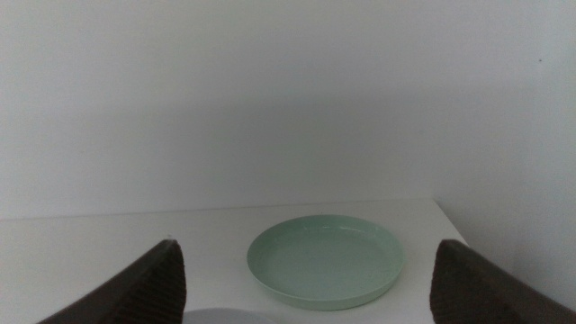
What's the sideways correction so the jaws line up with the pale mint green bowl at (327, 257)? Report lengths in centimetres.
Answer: right 4.0 centimetres
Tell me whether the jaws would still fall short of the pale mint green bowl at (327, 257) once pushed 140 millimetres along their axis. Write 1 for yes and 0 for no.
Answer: 1
